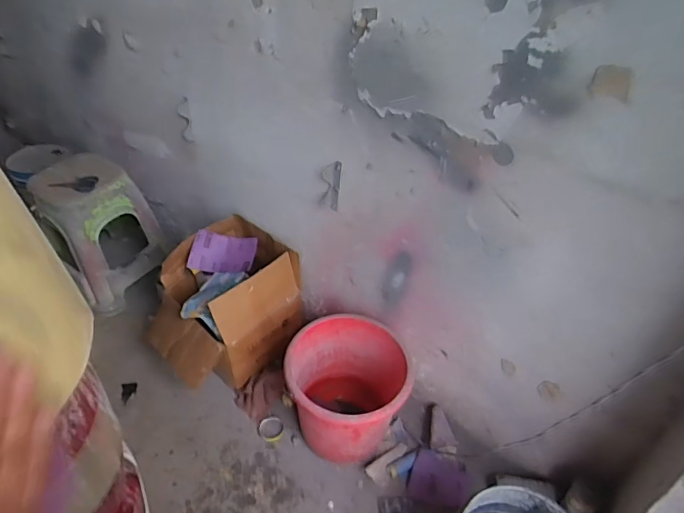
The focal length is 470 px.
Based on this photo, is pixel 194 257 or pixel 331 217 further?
pixel 194 257

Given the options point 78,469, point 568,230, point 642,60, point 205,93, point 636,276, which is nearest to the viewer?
point 78,469

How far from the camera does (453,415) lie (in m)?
1.556

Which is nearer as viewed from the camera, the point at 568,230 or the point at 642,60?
the point at 642,60

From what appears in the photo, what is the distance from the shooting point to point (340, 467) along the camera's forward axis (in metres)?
1.446

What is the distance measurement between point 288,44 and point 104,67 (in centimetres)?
103.2

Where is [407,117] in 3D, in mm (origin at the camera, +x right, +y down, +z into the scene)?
(160, -342, 1157)

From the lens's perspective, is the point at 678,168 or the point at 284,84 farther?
the point at 284,84

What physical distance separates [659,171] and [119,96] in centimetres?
192.6

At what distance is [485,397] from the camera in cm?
145.0

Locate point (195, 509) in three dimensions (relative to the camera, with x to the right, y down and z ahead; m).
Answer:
(-0.418, 0.721, 1.346)

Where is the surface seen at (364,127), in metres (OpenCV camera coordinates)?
(0.059, -0.345, 1.256)

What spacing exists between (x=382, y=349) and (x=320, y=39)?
36.03 inches

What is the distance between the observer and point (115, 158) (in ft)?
7.307

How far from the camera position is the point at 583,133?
0.921 meters

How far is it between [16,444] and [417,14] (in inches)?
41.08

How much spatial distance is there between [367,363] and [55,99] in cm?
198.1

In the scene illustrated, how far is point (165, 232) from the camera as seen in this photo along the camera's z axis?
6.890 ft

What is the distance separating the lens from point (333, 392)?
1808 millimetres

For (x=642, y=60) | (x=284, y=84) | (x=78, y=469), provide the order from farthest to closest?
1. (x=284, y=84)
2. (x=642, y=60)
3. (x=78, y=469)

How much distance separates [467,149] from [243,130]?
826 mm

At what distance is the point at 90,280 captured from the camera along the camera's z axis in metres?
1.781

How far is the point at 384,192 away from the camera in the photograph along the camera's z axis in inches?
51.40
